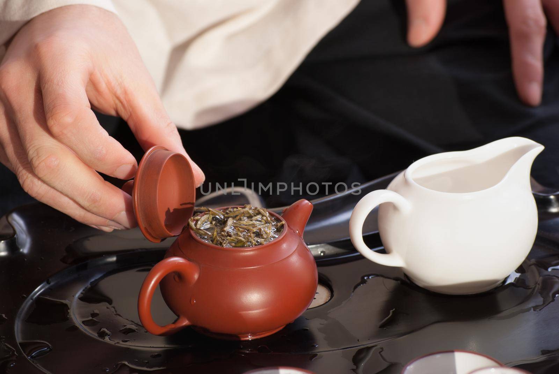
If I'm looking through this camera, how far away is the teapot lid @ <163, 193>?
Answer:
approximately 471 millimeters
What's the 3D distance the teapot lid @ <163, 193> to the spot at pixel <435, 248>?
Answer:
approximately 158 millimeters
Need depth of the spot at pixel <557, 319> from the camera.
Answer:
approximately 457 millimeters
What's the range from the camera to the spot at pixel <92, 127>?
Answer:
approximately 475 millimeters
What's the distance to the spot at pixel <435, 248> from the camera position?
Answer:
approximately 469 millimeters
